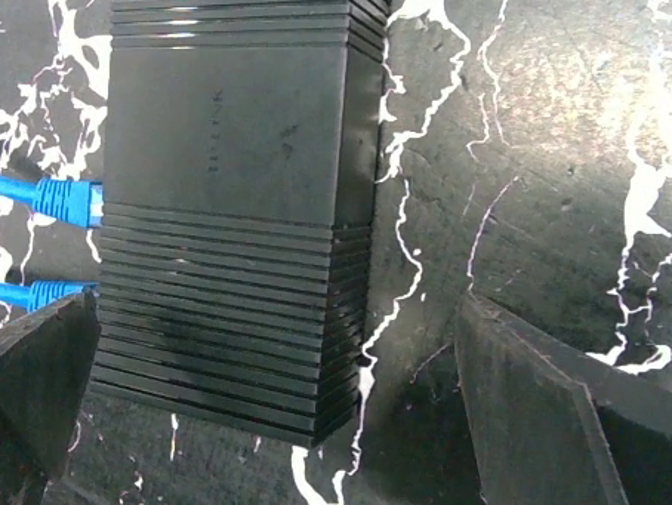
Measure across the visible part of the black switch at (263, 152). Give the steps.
Physical span ≈ 6.8 cm
Opposite edges: (105, 142), (376, 160)
Span in pixels = √((376 − 105)² + (160 − 142)²) = 272 px
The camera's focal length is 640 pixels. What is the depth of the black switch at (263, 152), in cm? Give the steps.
Distance = focal length × physical span / span in pixels = 640 × 6.8 / 272 = 16.0 cm
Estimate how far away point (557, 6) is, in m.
0.143
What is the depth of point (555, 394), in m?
0.090
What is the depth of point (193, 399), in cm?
15.7
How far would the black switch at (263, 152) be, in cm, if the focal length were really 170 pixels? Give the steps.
Distance = focal length × physical span / span in pixels = 170 × 6.8 / 272 = 4.2 cm
